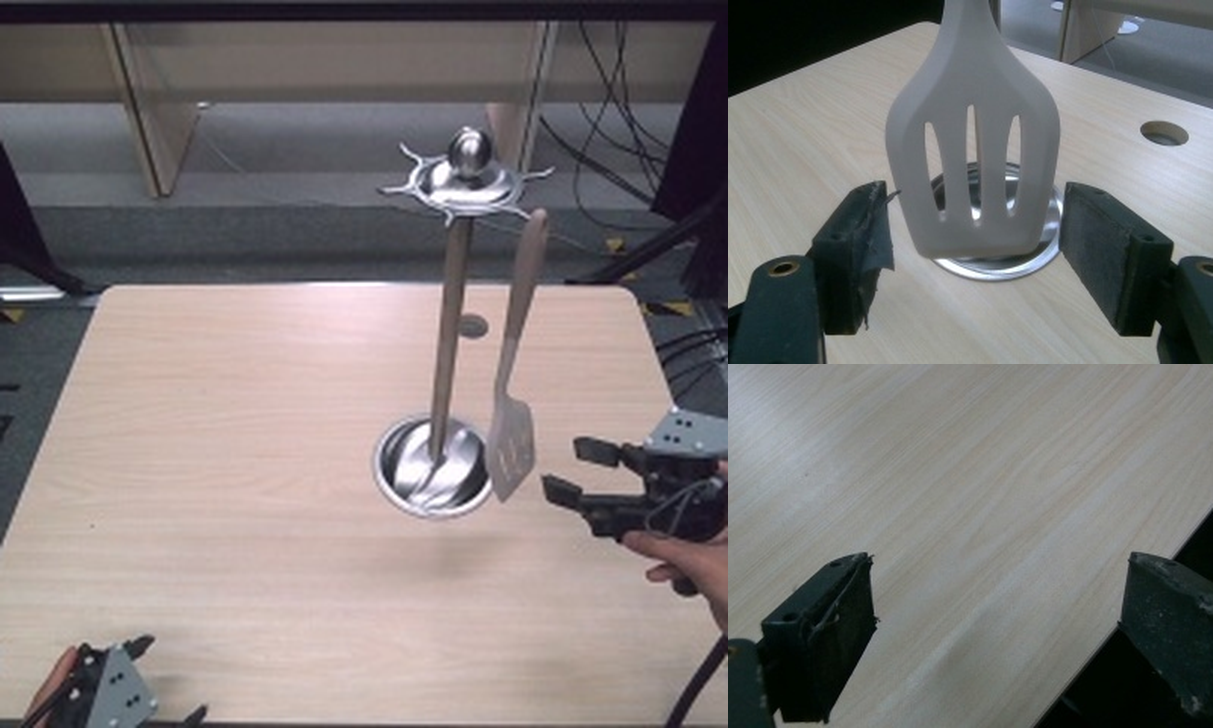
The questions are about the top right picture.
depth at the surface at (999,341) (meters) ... 0.237
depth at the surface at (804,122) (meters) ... 0.448
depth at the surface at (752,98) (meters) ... 0.505
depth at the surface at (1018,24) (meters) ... 2.367
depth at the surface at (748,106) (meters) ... 0.485
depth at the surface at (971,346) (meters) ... 0.235
